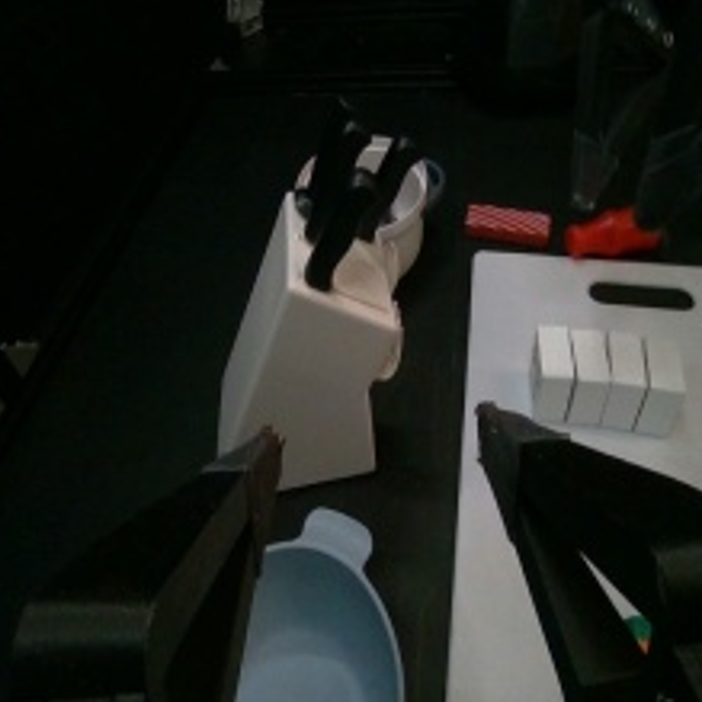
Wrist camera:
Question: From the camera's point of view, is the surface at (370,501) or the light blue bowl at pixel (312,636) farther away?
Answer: the surface at (370,501)

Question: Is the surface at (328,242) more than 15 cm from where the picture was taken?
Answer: yes

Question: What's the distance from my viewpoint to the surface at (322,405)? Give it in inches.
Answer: about 12.5 in

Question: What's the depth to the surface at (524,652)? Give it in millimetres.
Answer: about 283 mm

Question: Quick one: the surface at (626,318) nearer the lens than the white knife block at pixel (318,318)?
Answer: no

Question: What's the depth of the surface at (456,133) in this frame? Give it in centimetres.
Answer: about 58.5 cm

